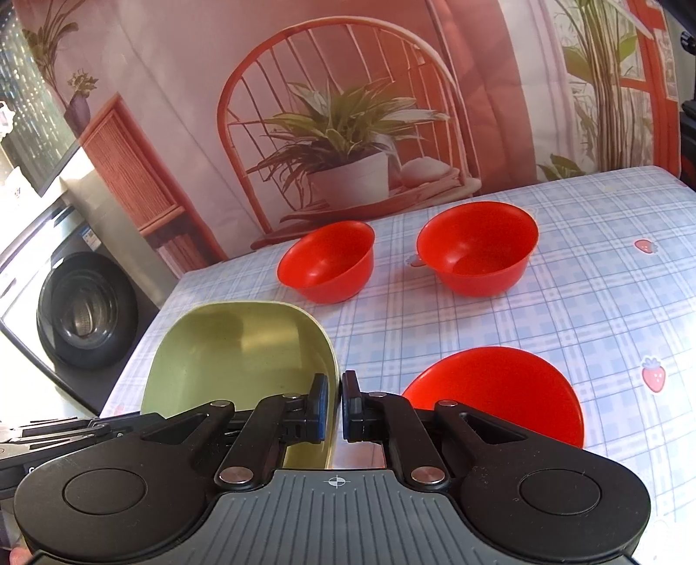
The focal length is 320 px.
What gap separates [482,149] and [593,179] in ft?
0.67

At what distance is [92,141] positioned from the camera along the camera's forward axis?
0.50 meters

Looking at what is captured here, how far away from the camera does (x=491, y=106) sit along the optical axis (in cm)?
41.0

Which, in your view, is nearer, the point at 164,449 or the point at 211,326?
the point at 164,449

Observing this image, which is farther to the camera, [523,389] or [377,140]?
[377,140]

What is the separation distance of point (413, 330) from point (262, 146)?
0.42m

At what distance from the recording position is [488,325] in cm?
26.4

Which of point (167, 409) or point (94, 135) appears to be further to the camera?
point (94, 135)

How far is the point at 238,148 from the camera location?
52.0cm

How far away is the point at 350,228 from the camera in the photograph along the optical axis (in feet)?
1.26

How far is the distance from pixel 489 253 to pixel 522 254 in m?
0.05

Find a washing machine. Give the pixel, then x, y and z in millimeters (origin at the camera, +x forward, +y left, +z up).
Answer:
(83, 309), at (1112, 1096, -27)

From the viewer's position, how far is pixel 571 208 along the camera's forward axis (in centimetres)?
31.3

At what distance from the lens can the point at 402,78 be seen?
0.40 m

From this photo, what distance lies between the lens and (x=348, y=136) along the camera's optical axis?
0.48 meters

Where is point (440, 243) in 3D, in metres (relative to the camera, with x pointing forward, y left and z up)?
(0.319, -0.109, 0.062)

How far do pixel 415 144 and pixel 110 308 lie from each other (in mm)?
1363

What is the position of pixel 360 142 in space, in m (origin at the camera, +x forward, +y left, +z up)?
(0.488, -0.044, 0.264)
